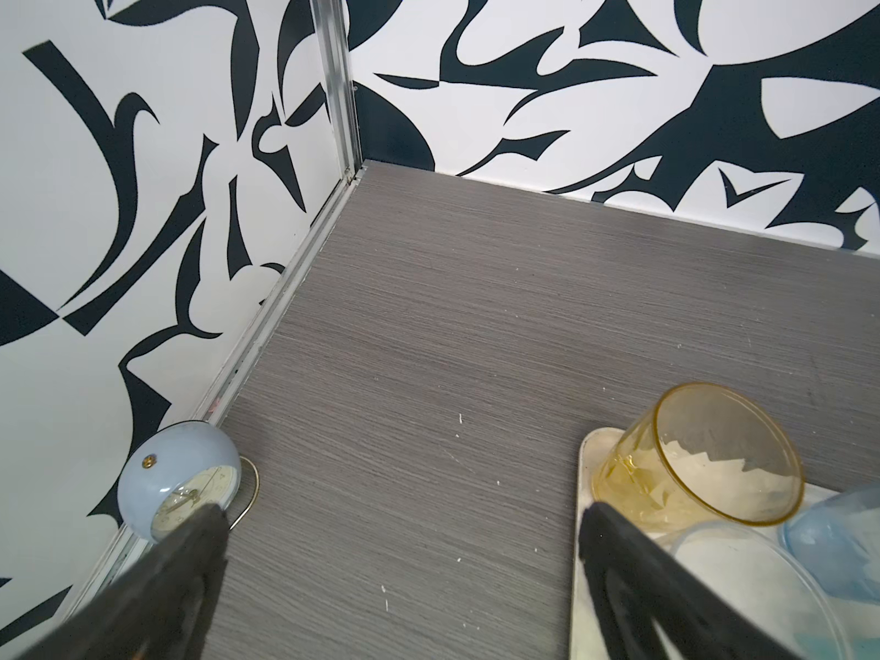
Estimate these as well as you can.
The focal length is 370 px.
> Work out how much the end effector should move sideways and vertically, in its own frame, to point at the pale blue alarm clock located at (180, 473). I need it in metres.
Go 0.163 metres to the left and 0.136 metres down.
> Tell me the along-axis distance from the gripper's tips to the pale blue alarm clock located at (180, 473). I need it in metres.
About 0.139 metres, forward only.
